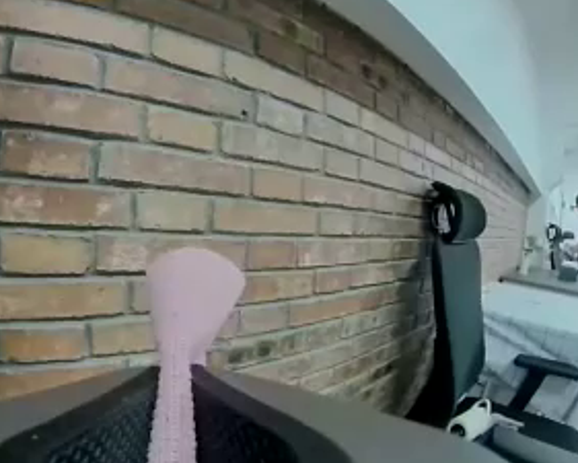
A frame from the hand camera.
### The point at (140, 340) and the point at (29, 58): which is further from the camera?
The point at (140, 340)

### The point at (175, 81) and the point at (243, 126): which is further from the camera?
The point at (243, 126)

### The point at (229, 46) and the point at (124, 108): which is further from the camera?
The point at (229, 46)

